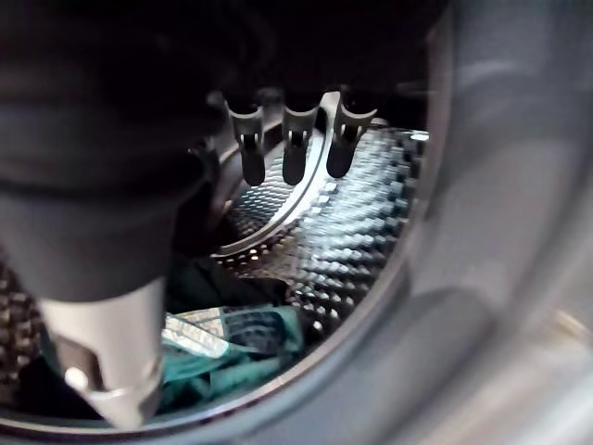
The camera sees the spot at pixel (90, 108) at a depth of 4.6 cm.
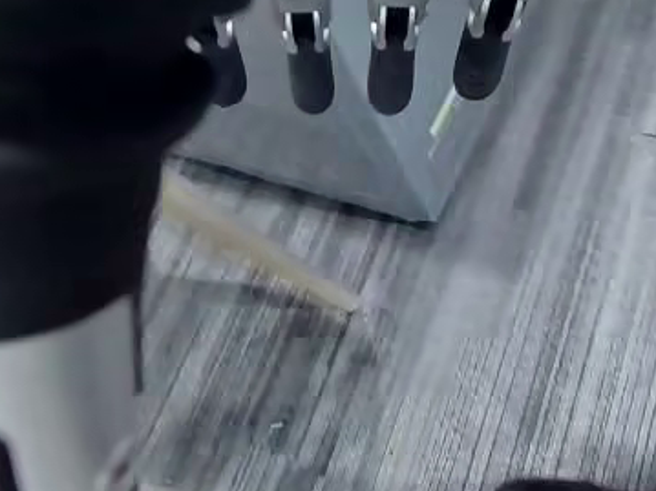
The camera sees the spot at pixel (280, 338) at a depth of 66.8 cm.
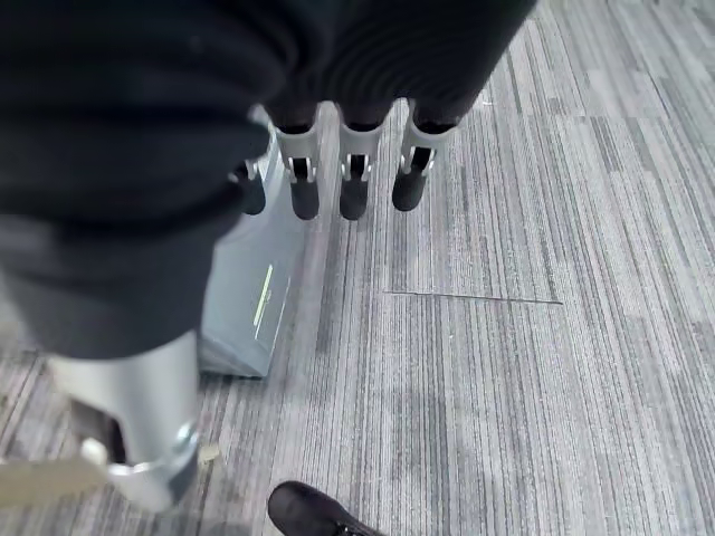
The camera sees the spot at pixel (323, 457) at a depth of 51.4 cm.
